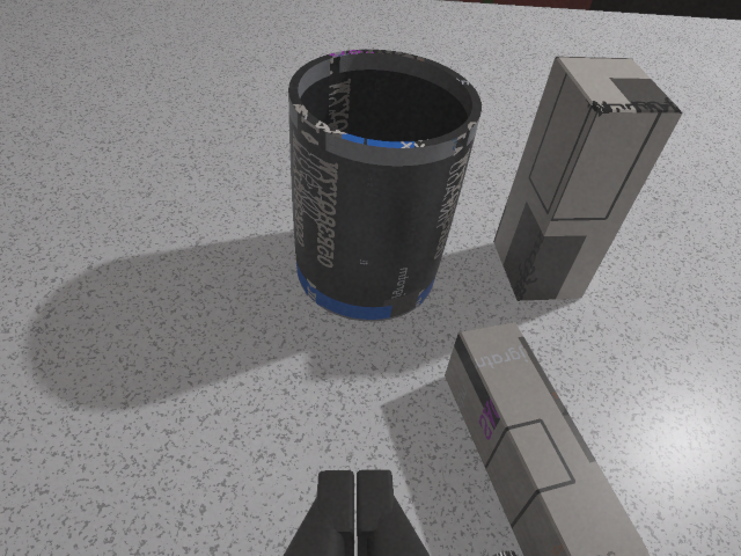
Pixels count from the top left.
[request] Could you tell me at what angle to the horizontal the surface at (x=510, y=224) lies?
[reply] about 90 deg
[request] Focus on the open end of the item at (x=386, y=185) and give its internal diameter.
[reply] about 7cm
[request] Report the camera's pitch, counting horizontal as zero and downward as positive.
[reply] about 46 deg
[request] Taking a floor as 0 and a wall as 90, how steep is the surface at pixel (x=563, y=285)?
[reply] about 90 deg
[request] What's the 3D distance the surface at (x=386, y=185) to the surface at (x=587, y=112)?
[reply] about 8cm
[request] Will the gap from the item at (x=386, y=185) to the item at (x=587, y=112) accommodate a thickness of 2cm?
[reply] yes
